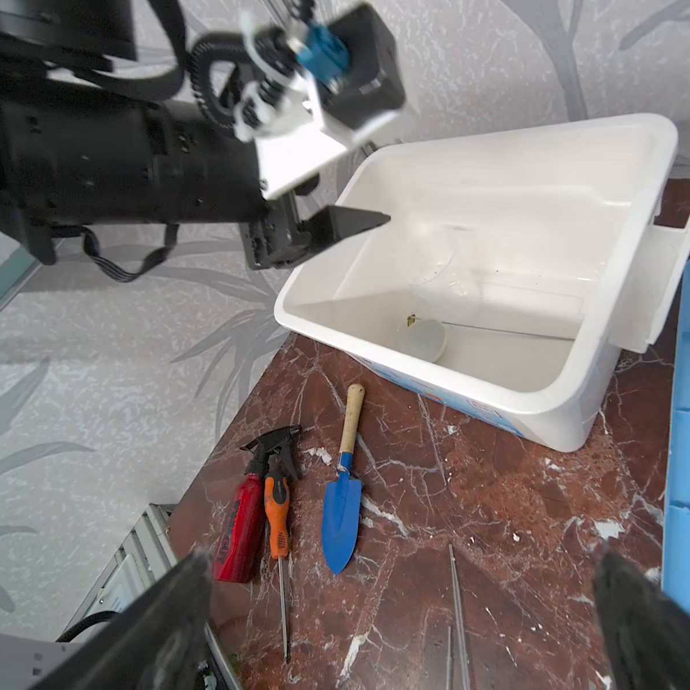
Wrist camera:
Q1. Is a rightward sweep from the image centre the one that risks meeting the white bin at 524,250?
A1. yes

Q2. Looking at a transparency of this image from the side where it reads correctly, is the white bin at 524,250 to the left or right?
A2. right

